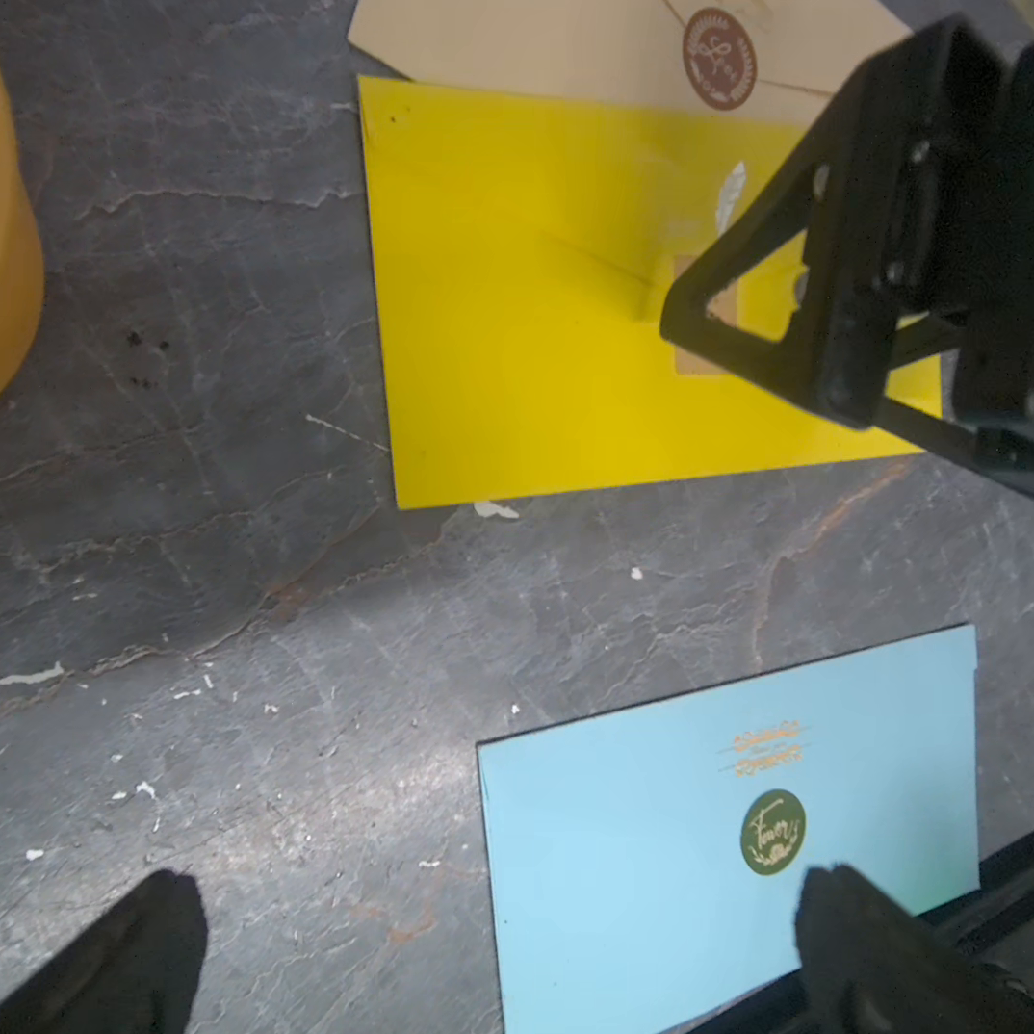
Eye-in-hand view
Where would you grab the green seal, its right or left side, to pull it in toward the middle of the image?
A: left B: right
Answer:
A
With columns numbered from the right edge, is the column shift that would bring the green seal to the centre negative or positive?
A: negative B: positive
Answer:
B
